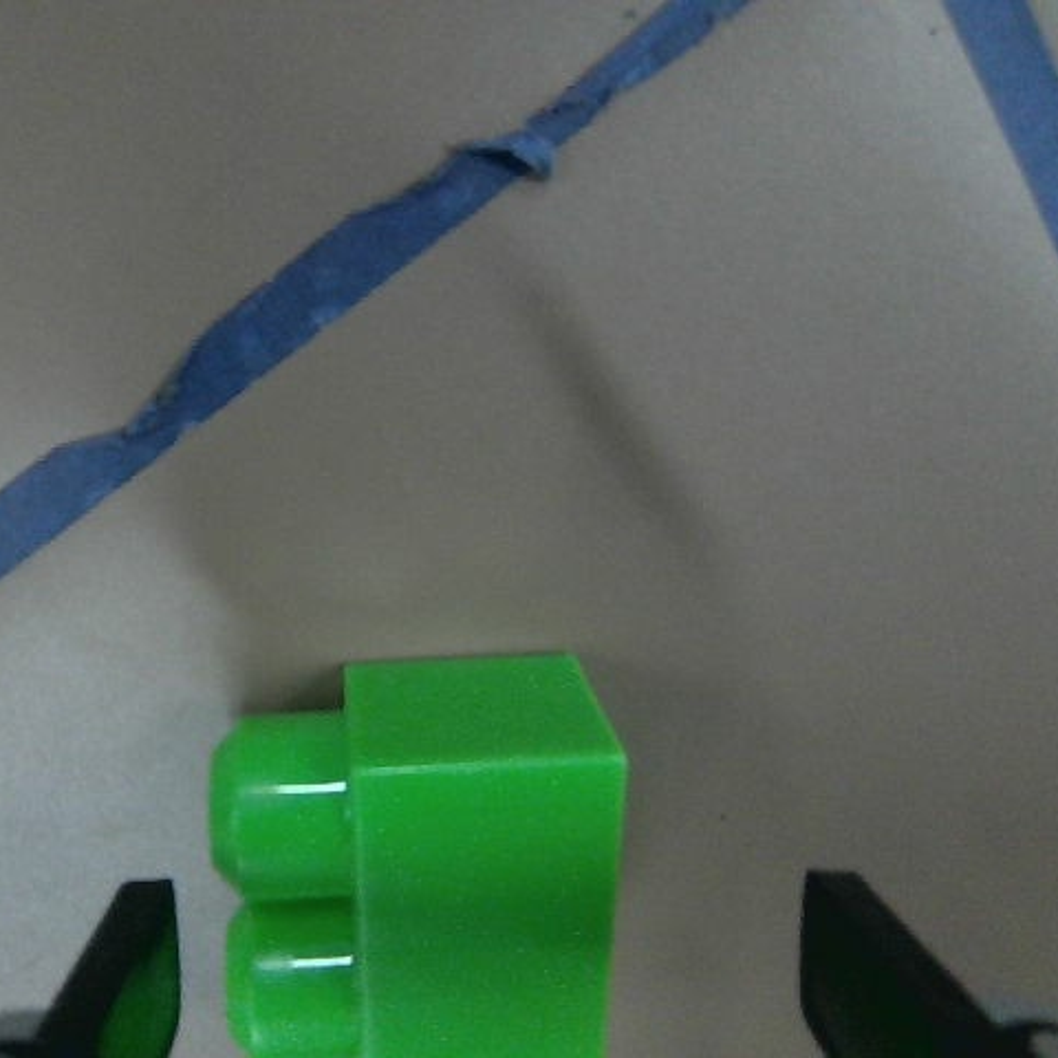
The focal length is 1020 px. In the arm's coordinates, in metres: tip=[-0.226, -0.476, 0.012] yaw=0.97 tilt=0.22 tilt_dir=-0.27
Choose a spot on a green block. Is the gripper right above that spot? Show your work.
Green block: at (426, 862)
Going straight down, the gripper lands at: (485, 905)
Error right in the image ≈ -0.011 m
Error up in the image ≈ 0.018 m
Image right, in the arm's axes = (cos(yaw), sin(yaw)) = (cos(0.97), sin(0.97)) = (0.565, 0.825)
Image up, in the arm's axes = (-sin(yaw), cos(yaw)) = (-0.825, 0.565)
Move = error right · image right + error up · image up = -0.011 · (0.565, 0.825) + 0.018 · (-0.825, 0.565) = (-0.021, 0.001) m
New position = tip + move = (-0.226, -0.476) + (-0.021, 0.001) = (-0.247, -0.475) m
Length of the move = √((-0.021)² + 0.001²) = 0.021 m
Lined up (within 0.02 m)? 0.021 ≥ 0.02, so no
